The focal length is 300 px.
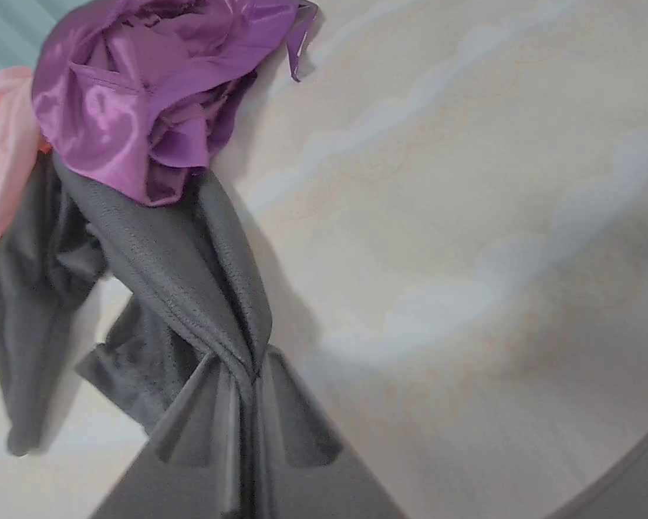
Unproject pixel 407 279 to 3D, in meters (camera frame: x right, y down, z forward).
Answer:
(0.024, 0.006, 0.093)

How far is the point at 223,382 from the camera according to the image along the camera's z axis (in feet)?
0.250

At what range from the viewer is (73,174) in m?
0.102

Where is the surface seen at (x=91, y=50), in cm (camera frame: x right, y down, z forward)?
(-10.2, -9.3, 8.9)

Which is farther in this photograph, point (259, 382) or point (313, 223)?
point (313, 223)

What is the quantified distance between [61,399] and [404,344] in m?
0.161

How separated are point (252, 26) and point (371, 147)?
128mm

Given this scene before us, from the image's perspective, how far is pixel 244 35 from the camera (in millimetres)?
153

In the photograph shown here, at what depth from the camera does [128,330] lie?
112 mm

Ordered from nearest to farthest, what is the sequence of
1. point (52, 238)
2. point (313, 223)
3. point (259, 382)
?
point (259, 382) → point (313, 223) → point (52, 238)

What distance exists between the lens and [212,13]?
0.465 feet

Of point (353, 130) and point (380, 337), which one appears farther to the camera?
point (353, 130)

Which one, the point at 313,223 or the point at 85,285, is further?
the point at 85,285

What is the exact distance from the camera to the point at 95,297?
0.140m

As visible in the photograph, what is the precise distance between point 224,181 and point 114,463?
0.135 meters

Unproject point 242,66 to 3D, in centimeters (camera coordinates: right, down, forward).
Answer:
(-4.1, -10.6, 14.3)

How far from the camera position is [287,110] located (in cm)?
14.5

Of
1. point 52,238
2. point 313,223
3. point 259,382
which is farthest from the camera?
point 52,238

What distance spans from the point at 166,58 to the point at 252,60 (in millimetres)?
55

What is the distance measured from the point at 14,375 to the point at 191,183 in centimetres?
13.9

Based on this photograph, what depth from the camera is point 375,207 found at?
0.106m

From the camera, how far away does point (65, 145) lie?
0.092m

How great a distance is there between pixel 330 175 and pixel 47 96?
134mm
